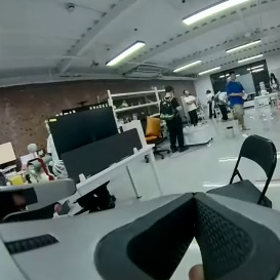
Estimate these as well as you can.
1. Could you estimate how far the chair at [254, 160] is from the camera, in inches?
approximately 34.9 inches
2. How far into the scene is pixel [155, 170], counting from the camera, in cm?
approximately 190.5 centimeters
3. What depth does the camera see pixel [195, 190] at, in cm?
approximately 197.0 centimeters
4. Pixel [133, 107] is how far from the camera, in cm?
approximately 490.1 centimeters
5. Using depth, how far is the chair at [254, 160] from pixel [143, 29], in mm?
approximately 3325 millimeters
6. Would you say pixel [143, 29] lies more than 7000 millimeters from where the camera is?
no
